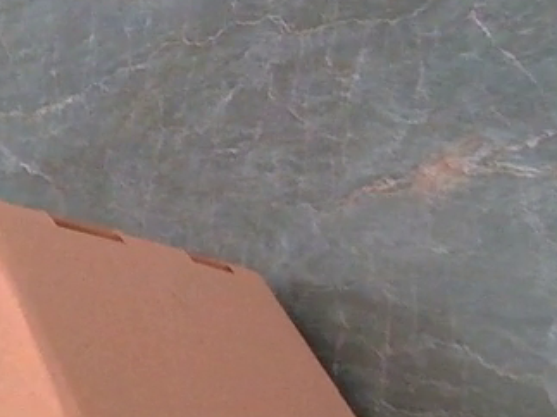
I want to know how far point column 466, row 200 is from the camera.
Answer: 181 millimeters.
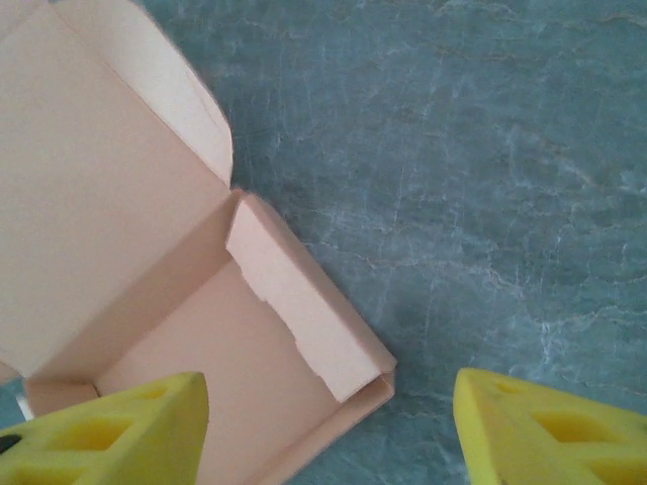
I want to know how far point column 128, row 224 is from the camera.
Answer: 180 millimeters.
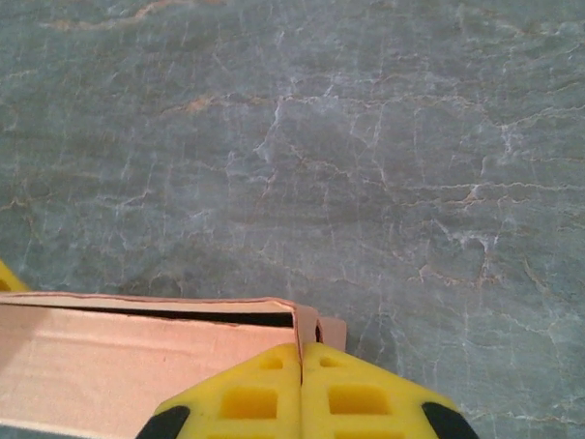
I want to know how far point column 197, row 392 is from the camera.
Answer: 69 millimeters.
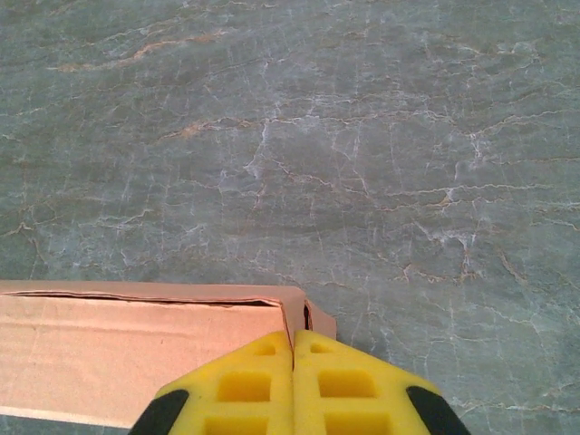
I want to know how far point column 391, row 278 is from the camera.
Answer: 211 millimeters.
